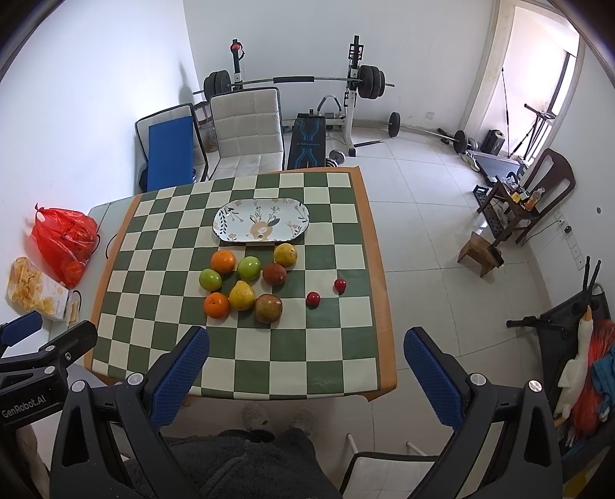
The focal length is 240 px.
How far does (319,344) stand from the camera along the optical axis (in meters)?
0.505

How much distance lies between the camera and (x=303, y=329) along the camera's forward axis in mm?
523

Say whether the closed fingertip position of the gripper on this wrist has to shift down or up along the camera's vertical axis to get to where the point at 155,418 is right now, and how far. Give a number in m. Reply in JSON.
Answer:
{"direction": "down", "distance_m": 0.021}

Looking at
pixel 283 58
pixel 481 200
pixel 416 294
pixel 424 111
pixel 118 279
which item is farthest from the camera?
pixel 424 111

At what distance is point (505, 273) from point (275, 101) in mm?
2019

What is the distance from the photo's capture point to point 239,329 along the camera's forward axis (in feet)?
1.708

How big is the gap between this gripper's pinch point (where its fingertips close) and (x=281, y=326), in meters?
0.417

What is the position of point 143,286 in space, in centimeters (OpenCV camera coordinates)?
(-47.1, 7.8, 57.1)

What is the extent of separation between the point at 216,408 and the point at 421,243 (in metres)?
1.637

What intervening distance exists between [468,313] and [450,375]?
1573 millimetres

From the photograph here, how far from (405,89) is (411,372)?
2.571 metres

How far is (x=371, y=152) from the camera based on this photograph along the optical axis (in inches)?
80.74

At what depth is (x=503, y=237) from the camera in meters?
1.392

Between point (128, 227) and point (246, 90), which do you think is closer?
point (128, 227)

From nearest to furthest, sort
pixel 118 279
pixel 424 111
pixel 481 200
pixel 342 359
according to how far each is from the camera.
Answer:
pixel 342 359 < pixel 118 279 < pixel 481 200 < pixel 424 111

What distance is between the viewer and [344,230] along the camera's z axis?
0.660m

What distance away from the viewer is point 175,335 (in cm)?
50.7

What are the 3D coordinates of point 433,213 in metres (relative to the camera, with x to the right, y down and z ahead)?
(1.019, -0.373, 1.663)

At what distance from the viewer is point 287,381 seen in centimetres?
46.2

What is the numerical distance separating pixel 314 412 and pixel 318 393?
0.712 meters

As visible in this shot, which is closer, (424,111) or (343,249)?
(343,249)

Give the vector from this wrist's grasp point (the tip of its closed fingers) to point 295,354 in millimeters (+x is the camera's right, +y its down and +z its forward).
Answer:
(-24, 171, 364)

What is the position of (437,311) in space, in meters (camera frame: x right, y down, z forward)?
(0.806, 0.314, 1.264)

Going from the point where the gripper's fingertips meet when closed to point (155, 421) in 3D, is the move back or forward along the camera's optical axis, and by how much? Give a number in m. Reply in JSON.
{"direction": "back", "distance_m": 0.071}

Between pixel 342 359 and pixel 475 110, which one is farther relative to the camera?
pixel 475 110

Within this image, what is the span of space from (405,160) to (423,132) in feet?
2.585

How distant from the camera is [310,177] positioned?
30.47 inches
